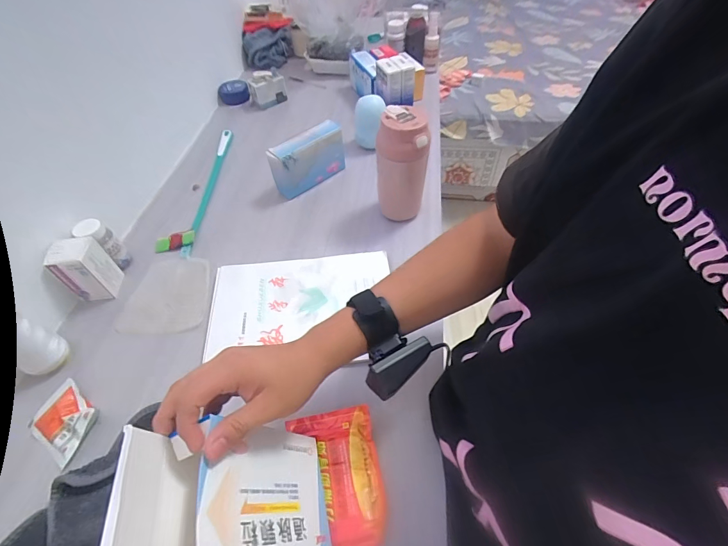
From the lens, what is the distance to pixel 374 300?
13.87 inches

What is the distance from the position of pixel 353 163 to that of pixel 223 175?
10.45 inches

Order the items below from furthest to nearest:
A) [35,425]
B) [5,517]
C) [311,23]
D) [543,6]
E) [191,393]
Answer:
1. [543,6]
2. [311,23]
3. [35,425]
4. [5,517]
5. [191,393]

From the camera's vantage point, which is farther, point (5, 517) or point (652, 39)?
point (5, 517)

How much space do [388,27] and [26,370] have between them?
38.75 inches

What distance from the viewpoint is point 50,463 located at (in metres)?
0.41

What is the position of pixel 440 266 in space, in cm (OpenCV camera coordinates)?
(7.7, -0.7, 36.4)

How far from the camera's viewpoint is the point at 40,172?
5.390 ft

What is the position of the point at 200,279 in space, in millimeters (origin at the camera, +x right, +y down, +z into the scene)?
(-254, 10, 564)

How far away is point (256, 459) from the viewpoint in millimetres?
313

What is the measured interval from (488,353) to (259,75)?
80.5 cm

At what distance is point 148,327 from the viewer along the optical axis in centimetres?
50.4

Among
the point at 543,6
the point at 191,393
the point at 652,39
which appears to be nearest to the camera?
the point at 652,39

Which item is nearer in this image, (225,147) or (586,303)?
(586,303)

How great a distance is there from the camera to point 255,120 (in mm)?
870

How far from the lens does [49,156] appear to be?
63.31 inches

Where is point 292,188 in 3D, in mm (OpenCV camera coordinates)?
(-130, -154, 659)

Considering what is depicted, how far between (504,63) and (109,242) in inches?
70.48

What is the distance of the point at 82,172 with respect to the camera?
1.71 meters

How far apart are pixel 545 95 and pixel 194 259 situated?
1568 mm

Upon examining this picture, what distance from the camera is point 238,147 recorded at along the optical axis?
0.80 metres

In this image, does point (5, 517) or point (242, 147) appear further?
point (242, 147)

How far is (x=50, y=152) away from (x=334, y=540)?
2.00 metres
